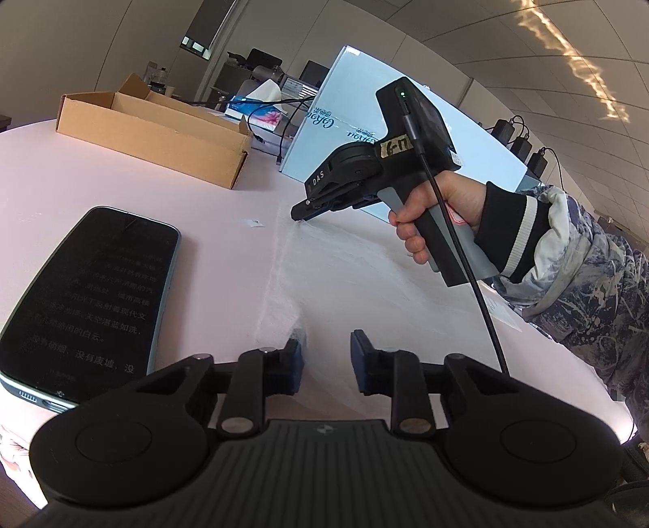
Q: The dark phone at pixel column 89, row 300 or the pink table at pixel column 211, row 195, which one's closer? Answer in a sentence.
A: The closer one is the dark phone.
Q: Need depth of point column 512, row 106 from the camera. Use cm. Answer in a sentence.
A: That's 368.4 cm.
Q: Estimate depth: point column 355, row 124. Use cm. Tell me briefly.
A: Approximately 52.2 cm.
